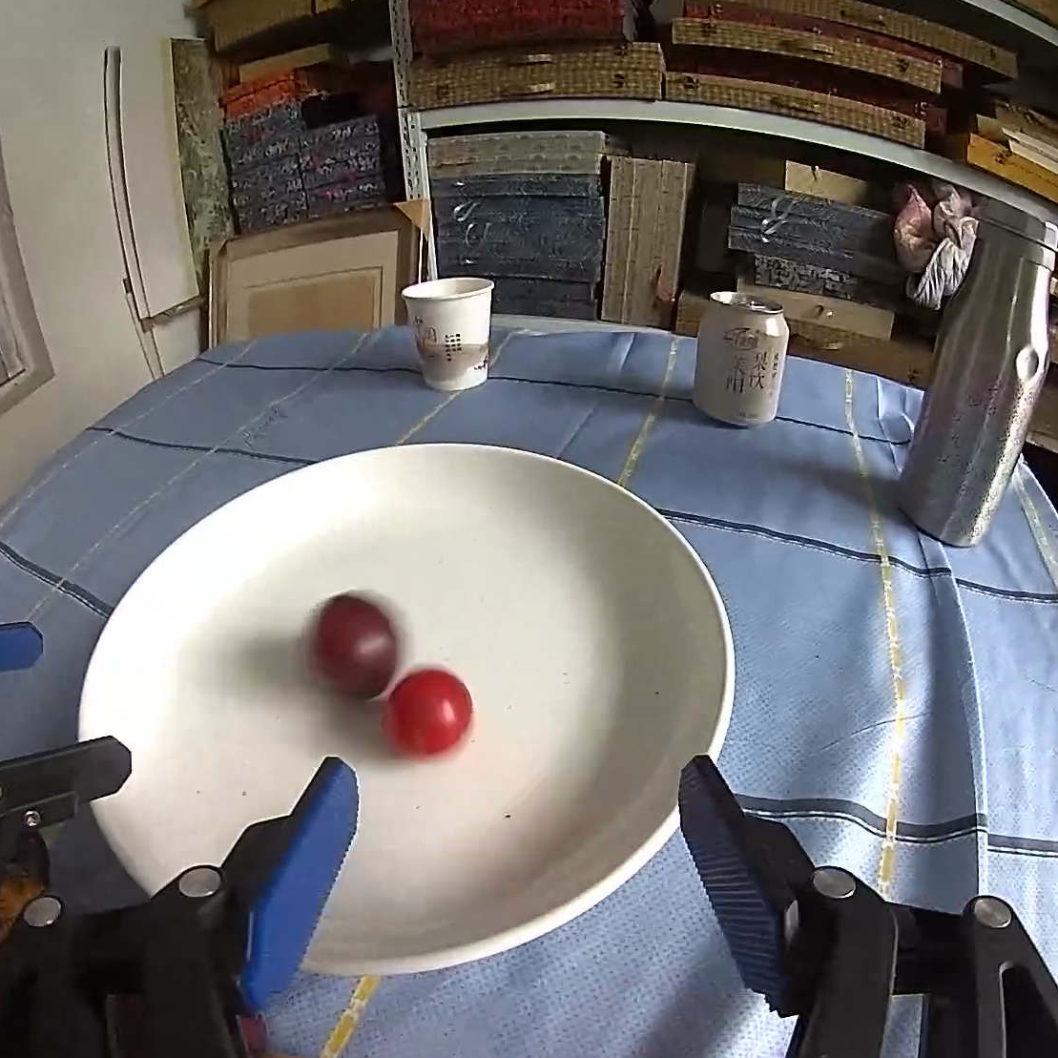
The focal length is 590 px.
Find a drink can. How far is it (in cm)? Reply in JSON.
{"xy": [741, 357], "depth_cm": 34.9}
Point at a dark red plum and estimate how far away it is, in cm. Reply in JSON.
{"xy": [355, 643], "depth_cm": 19.4}
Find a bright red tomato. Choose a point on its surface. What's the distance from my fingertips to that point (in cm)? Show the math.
Where the fingertips would meet: at (525, 778), depth ≈ 12.9 cm
Bright red tomato: at (426, 710), depth ≈ 18.5 cm
Forward = object depth - fingertip depth = 18.5 - 12.9 = 5.6 cm
Right of the fingertips ≈ -3.1 cm
Down from the fingertips ≈ -0.6 cm
Distance = √(forward² + right² + down²) = √(5.6² + (-3.1)² + (-0.6)²) = 6.4 cm
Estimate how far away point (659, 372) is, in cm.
45.6
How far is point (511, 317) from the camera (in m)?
1.24
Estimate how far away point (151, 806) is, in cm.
16.8
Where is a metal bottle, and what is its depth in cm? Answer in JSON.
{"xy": [980, 376], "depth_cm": 22.9}
